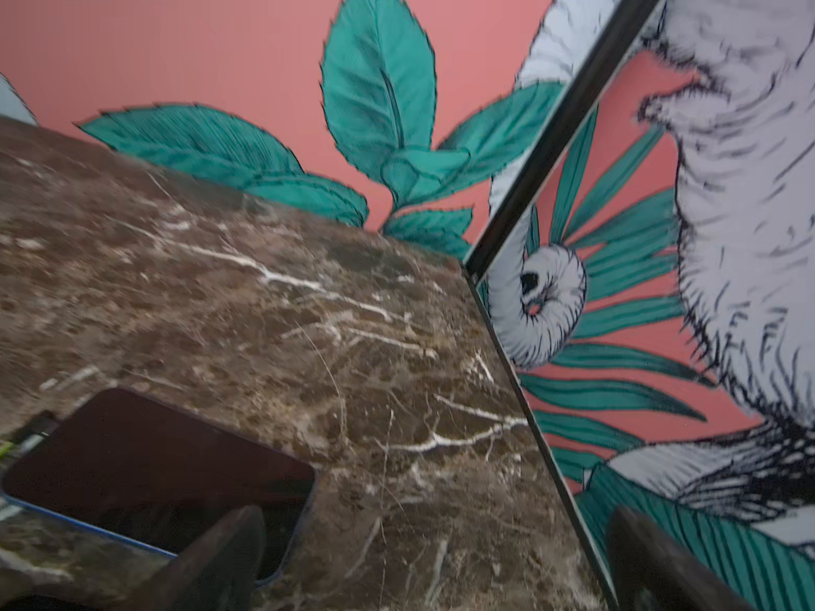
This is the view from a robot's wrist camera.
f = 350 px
(1) Give the straight-line distance between the dark plug at (35, 429) and the tool tip.
Solution: roughly 24.9cm
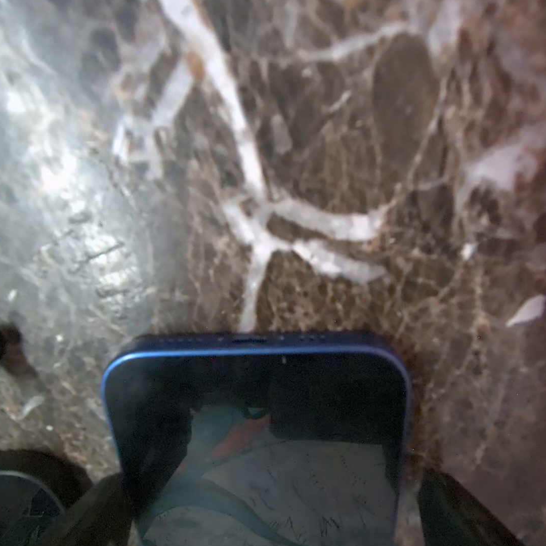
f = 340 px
(2) Give the straight-line distance between the blue-edged phone at (254, 402) and the tool tip.
Solution: roughly 3.3cm
